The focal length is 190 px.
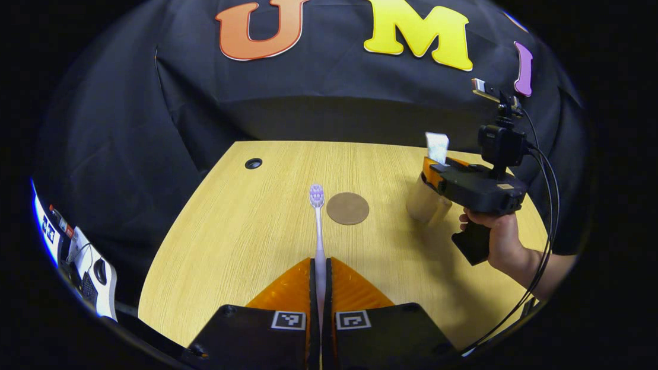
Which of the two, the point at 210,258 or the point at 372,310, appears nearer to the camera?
the point at 372,310

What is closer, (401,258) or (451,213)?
(401,258)

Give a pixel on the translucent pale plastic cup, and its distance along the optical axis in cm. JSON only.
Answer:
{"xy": [426, 204], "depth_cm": 33.1}

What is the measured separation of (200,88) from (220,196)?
1.539 feet

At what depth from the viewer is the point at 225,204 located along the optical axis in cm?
40.1

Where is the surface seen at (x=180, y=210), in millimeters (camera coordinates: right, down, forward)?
(-667, 136, 647)

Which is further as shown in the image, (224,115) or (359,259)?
(224,115)

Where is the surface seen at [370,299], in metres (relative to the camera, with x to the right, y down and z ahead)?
(0.023, 0.072, 0.084)

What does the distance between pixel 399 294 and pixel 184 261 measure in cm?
41.1

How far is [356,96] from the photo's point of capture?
513 mm

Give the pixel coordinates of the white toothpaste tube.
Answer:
(436, 146)

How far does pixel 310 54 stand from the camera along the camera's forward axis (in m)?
0.422

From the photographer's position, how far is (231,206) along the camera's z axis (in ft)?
1.311

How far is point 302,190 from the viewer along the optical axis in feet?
1.477

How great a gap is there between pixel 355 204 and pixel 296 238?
5.96 inches

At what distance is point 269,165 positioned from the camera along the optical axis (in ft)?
1.739

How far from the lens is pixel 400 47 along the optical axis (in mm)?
373

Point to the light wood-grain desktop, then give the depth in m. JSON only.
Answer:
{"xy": [229, 245], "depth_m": 0.316}

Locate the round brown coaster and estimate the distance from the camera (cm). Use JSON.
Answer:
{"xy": [347, 208], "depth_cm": 39.8}

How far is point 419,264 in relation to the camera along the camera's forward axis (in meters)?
0.290

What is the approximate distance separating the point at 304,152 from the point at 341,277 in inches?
19.94
